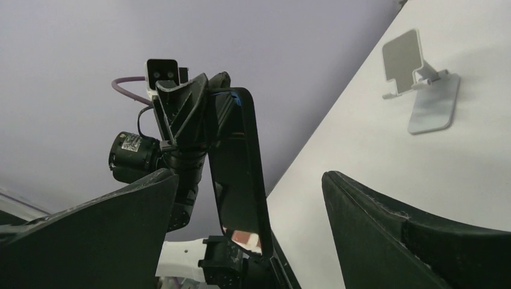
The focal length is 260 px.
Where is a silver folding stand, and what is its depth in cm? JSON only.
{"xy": [425, 123], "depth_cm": 42.2}
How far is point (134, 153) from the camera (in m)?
0.337
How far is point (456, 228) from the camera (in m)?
0.066
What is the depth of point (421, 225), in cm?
7.0
